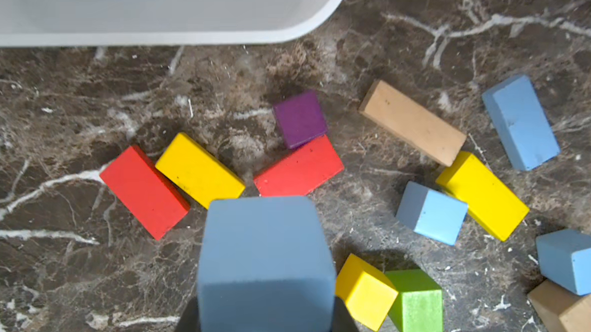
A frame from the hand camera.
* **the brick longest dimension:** 6.4 cm
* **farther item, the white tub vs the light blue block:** the white tub
